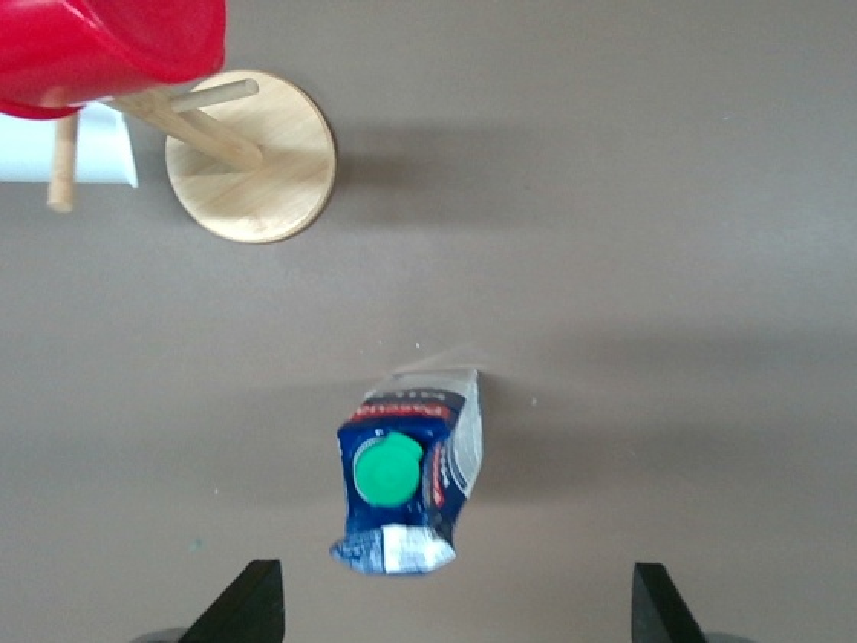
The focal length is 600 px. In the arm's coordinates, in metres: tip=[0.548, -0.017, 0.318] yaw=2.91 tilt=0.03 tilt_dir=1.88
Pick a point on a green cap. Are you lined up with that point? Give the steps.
Green cap: at (389, 466)
Spot straight below the gripper: (475, 419)
Gap right in the picture ~ -0.038 m
Gap up in the picture ~ 0.005 m, after correcting for the viewing angle (in raw pixels, the point is below the landing spot)
Picture right, in the arm's axes = (cos(yaw), sin(yaw)) = (cos(2.91), sin(2.91)) = (-0.973, 0.230)
Picture up, in the arm's axes = (-sin(yaw), cos(yaw)) = (-0.230, -0.973)
Move = gap right * picture right + gap up * picture up = -0.038 * (-0.973, 0.230) + 0.005 * (-0.230, -0.973) = (0.036, -0.014) m
New position = tip + move = (0.548, -0.017) + (0.036, -0.014) = (0.584, -0.031) m
Distance to move = sqrt(0.036**2 + (-0.014)**2) = 0.039 m
Lined up (within 0.02 m)? 0.039 >= 0.02, so no
